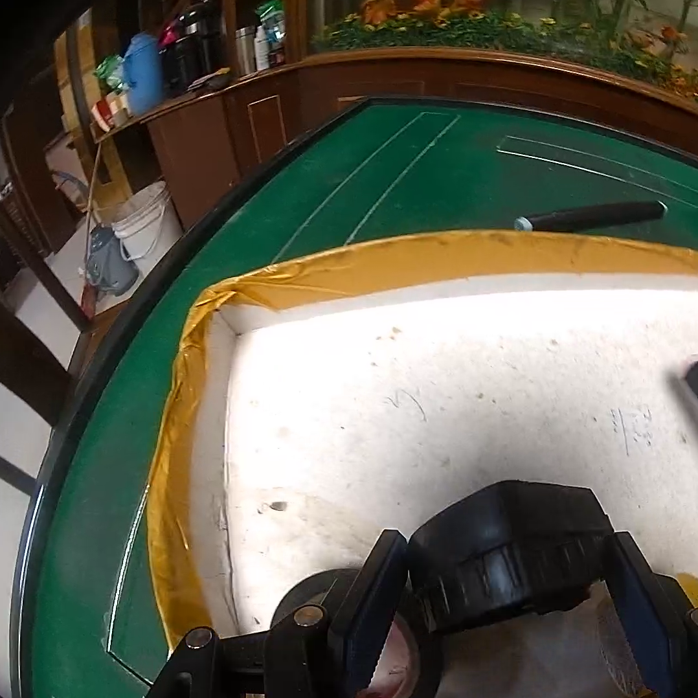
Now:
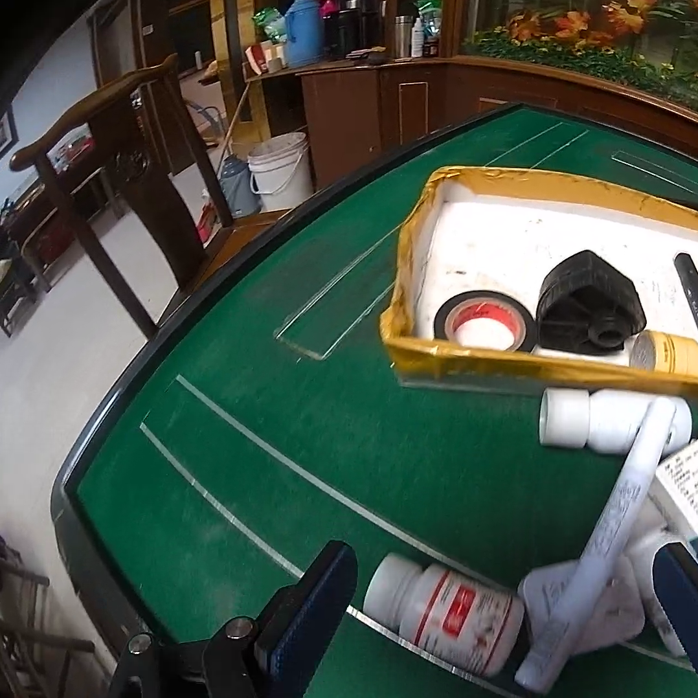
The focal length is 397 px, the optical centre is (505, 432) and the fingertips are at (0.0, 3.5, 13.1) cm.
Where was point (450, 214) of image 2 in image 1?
[247, 360]
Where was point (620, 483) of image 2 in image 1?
out of view
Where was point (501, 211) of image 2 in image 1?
[328, 327]
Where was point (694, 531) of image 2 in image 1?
out of view
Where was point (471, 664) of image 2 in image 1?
out of view
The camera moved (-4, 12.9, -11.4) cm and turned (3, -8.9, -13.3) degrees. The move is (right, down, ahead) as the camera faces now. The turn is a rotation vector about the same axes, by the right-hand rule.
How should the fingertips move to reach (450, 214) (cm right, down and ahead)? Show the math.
Same point in image 1: (247, 360)
Lens distortion: too large to triangulate
Estimated depth ~ 28.4 cm
Right of the camera ~ -4.4 cm
Down from the camera ~ -17.6 cm
From the fingertips = (right, down, depth) - fingertips = (-4.4, -17.6, 28.4) - (0.0, 3.5, 13.1) = (-4.4, -21.1, 15.3) cm
Between the fingers? no
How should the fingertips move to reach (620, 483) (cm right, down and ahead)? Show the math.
Same point in image 1: out of view, so can't triangulate
Estimated depth ~ 16.3 cm
Right of the camera ~ 4.9 cm
Down from the camera ~ 2.2 cm
From the fingertips = (right, down, depth) - fingertips = (4.9, 2.2, 16.3) - (0.0, 3.5, 13.1) = (4.9, -1.3, 3.2) cm
Between the fingers? no
